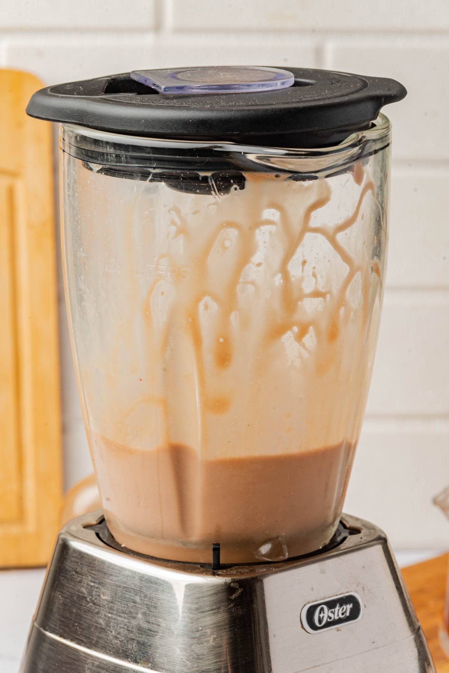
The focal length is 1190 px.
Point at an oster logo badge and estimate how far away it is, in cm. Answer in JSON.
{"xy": [332, 612], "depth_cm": 51.9}
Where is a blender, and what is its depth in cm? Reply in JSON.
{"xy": [223, 372], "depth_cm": 51.6}
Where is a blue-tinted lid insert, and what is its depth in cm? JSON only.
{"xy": [215, 79], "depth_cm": 51.9}
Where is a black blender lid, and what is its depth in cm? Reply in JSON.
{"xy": [223, 103], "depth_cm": 47.3}
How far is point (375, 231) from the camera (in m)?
0.54
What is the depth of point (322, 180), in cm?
50.7
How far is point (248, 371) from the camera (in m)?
0.52
